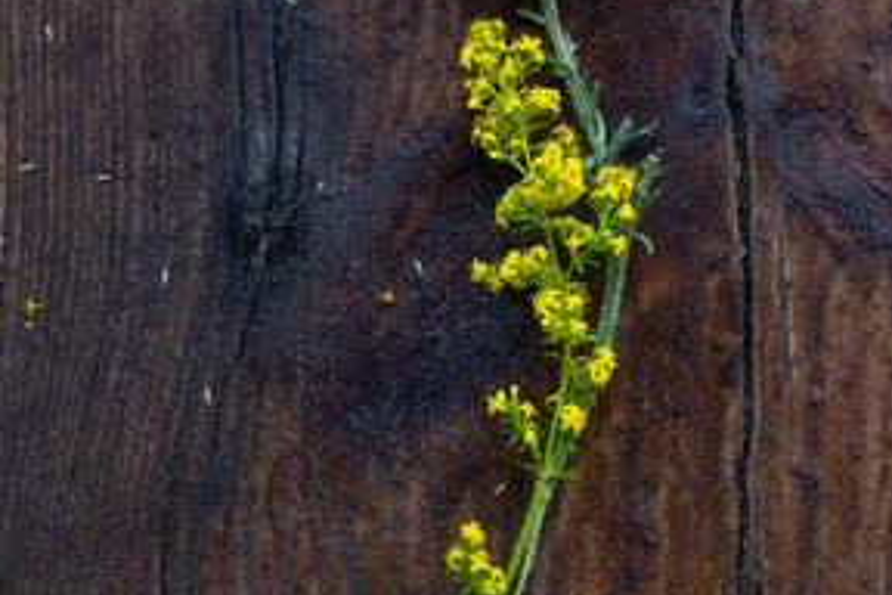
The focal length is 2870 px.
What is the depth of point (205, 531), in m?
0.43
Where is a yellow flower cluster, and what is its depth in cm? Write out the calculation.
Pixel: (506, 88)
Edges: (494, 20), (515, 159)
Size in pixels = √((515 − 494)² + (159 − 20)²) = 141 px
True size ≈ 2.1 cm
Distance = focal length × true size ÷ size in pixels = 2870 × 2.1 ÷ 141 = 42.7 cm
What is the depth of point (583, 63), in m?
0.44
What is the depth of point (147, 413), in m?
0.44
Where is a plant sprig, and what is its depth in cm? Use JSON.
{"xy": [571, 320], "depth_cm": 42.6}
